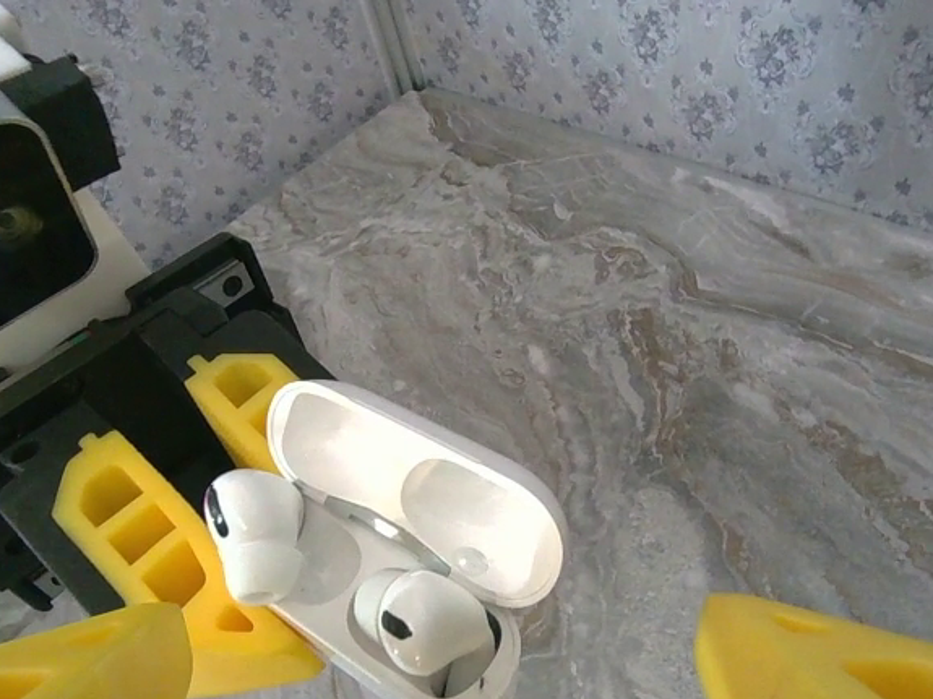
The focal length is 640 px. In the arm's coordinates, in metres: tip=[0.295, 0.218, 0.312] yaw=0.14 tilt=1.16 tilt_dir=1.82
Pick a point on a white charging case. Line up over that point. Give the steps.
White charging case: pixel (401, 471)
Spot straight below the gripper: (446, 634)
Offset right in the image: about -0.006 m
Offset up in the image: about 0.027 m
Image right, in the arm's axes = (cos(yaw), sin(yaw)) = (cos(0.14), sin(0.14)) = (0.990, 0.140)
Image up, in the arm's axes = (-sin(yaw), cos(yaw)) = (-0.140, 0.990)
Move = offset right * image right + offset up * image up = -0.006 * (0.990, 0.140) + 0.027 * (-0.140, 0.990) = (-0.010, 0.026) m
Target = tip + move = (0.295, 0.218) + (-0.010, 0.026) = (0.285, 0.244) m
Length of the move = sqrt((-0.010)^2 + 0.026^2) = 0.028 m
Lined up to begin with (within 0.02 m)? 0.028 >= 0.02, so no
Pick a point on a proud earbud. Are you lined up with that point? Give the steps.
Proud earbud: pixel (252, 536)
Spot straight below the gripper: (446, 634)
Offset right in the image: about -0.033 m
Offset up in the image: about 0.019 m
Image right, in the arm's axes = (cos(yaw), sin(yaw)) = (cos(0.14), sin(0.14)) = (0.990, 0.140)
Image up, in the arm's axes = (-sin(yaw), cos(yaw)) = (-0.140, 0.990)
Move = offset right * image right + offset up * image up = -0.033 * (0.990, 0.140) + 0.019 * (-0.140, 0.990) = (-0.035, 0.014) m
Target = tip + move = (0.295, 0.218) + (-0.035, 0.014) = (0.260, 0.232) m
Length of the move = sqrt((-0.035)^2 + 0.014^2) = 0.038 m
Lined up (within 0.02 m)? 0.038 >= 0.02, so no
